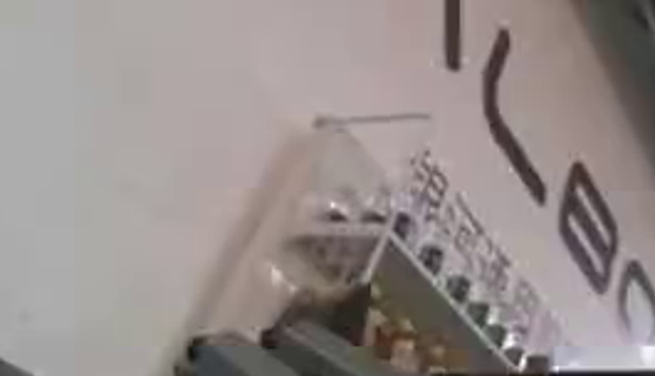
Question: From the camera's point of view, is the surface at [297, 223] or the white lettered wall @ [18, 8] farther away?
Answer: surface at [297, 223]

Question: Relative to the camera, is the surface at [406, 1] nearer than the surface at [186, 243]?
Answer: No.

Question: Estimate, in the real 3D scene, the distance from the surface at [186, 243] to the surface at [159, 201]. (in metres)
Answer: 0.12

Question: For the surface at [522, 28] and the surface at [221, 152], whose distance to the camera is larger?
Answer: surface at [522, 28]

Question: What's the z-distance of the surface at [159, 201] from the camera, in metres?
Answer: 1.97

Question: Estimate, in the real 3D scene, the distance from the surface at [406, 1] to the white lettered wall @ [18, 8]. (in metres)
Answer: 1.29

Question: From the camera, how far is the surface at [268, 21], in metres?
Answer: 2.22

